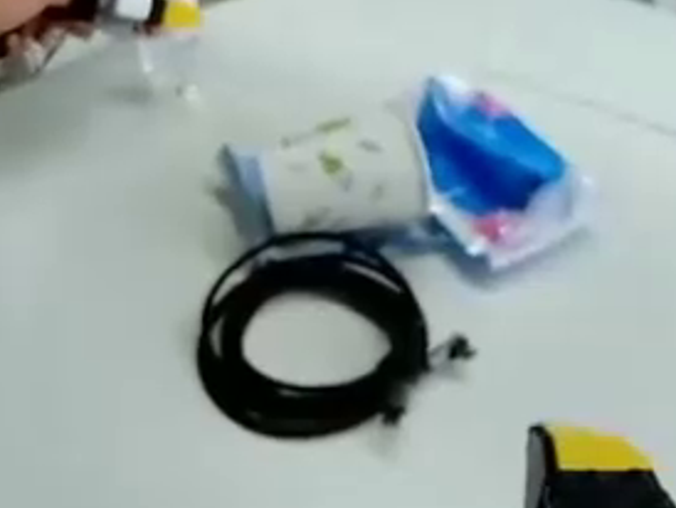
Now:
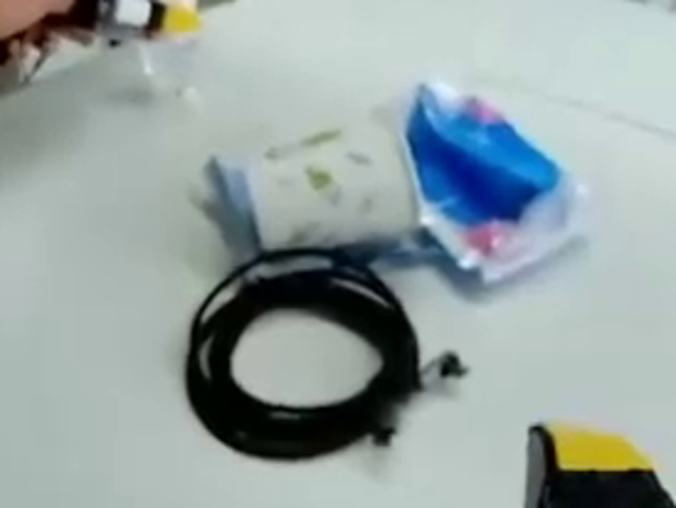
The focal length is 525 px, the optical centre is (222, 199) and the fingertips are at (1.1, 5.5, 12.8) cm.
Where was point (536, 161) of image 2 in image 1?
[542, 152]
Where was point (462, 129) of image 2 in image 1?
[471, 122]
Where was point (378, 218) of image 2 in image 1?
[389, 204]
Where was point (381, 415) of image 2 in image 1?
[391, 394]
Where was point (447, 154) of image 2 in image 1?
[456, 145]
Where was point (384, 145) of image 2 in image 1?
[395, 134]
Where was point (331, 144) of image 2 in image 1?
[342, 132]
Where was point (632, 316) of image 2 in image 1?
[637, 307]
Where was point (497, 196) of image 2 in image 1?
[504, 186]
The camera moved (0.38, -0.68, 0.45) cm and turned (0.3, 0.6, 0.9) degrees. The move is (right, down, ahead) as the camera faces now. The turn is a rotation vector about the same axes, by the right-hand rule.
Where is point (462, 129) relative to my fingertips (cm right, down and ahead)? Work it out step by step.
Match in image 1: (471, 122)
Lens distortion: too large to triangulate
Estimated depth ≈ 31.2 cm
Right of the camera ≈ 15.5 cm
Down from the camera ≈ -4.5 cm
From the fingertips = (right, down, depth) - fingertips = (15.5, -4.5, 31.2) - (1.1, 5.5, 12.8) = (14.4, -10.0, 18.4) cm
If I closed now, would that point be between the fingertips? no
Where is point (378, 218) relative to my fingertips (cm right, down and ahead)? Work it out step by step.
Match in image 1: (389, 204)
Lens distortion: small
With the camera's turn undone = (389, 204) rotated by (-0.3, -0.6, -0.9) degrees = (383, 204)
Shift in y = 204 - 218 = -14 px
Pixels from centre = 204 - 199 = 5 px
Depth = (focal length * move down - pixels from centre * move ahead) / shift = (525 * (-0.68) - 5 * 0.45) / (-14) = (-357 - 2.25) / (-14) = -359.25 / (-14) = 25.7 cm
Right of the camera ≈ 7.9 cm
Down from the camera ≈ 0.9 cm
From the fingertips = (right, down, depth) - fingertips = (7.9, 0.9, 25.7) - (1.1, 5.5, 12.8) = (6.8, -4.6, 12.9) cm
If I closed now, would that point be between the fingertips? no
